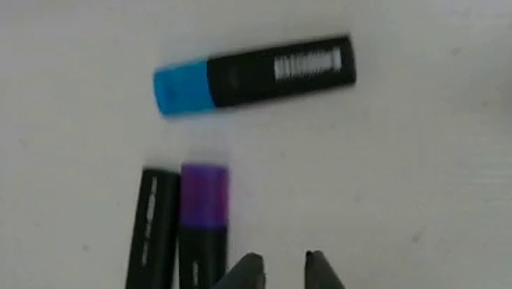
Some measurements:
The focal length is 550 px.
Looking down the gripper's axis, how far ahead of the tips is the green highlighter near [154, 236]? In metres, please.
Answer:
0.091 m from the fingertips.
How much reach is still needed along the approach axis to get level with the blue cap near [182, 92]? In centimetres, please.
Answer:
13.6 cm ahead.
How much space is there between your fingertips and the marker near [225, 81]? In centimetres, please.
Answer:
14.4 cm.
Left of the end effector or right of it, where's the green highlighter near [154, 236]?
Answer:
Left, as far as I can tell.
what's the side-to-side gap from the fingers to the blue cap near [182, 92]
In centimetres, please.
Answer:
That's 5.5 cm to the left.
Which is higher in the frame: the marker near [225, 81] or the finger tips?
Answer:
The marker near [225, 81] is higher in the frame.
